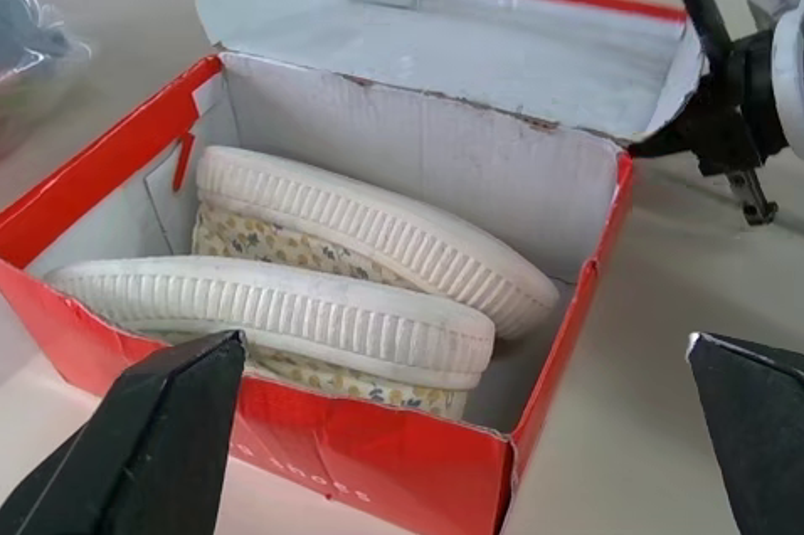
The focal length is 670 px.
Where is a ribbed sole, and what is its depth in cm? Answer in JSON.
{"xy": [426, 244], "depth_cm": 23.4}
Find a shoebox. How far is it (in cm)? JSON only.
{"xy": [486, 96], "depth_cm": 26.0}
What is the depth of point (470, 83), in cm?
27.0
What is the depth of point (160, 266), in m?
0.21
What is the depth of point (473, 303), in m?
0.23
